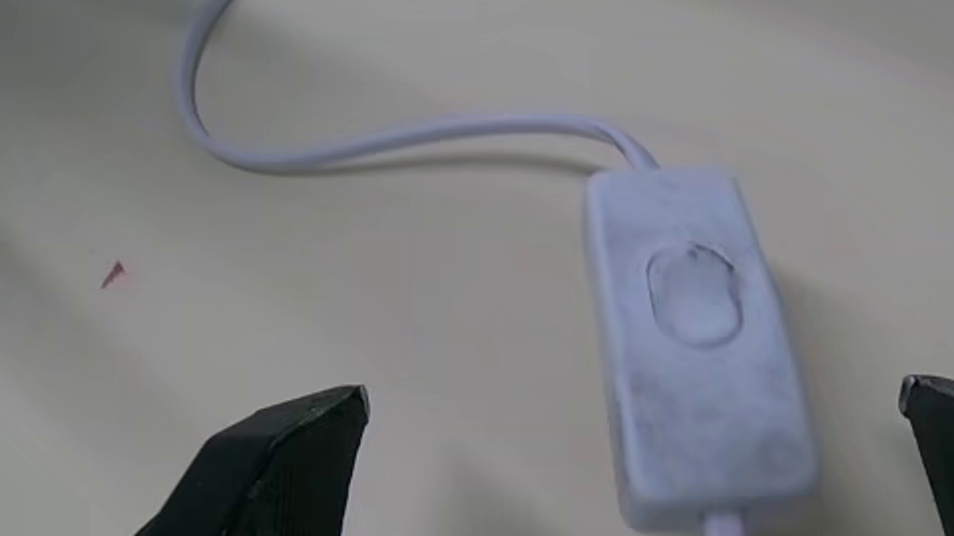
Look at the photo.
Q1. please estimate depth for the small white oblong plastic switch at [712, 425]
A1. 4.0 inches.

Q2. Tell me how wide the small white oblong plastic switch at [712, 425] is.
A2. 1.0 inches.

